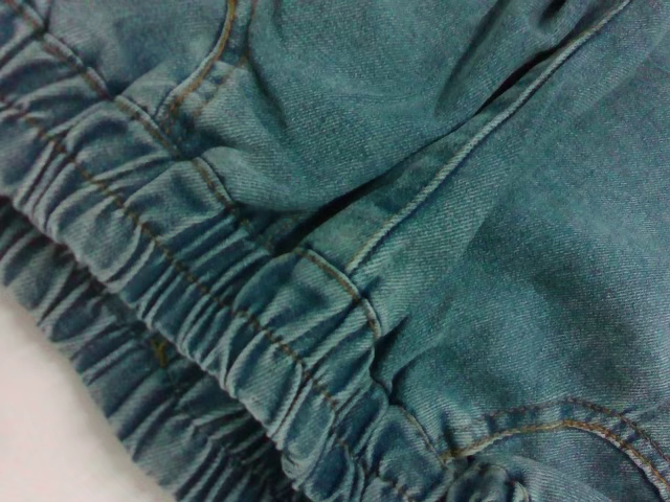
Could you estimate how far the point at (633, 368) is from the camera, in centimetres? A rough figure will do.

Its depth is about 23 centimetres.

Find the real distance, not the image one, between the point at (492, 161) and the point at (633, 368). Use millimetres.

The distance is about 90 millimetres.

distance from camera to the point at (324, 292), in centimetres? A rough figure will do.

About 18 centimetres from the camera.

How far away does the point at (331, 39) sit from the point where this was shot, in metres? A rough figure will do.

That's 0.22 metres.

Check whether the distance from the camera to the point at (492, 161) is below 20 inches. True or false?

true

